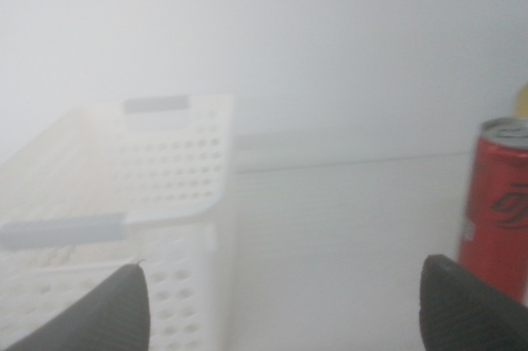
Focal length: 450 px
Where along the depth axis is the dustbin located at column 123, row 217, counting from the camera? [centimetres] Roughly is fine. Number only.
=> 25
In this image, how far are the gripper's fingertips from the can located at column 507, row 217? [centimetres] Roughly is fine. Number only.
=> 25
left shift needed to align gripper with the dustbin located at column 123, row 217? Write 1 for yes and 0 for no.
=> 1
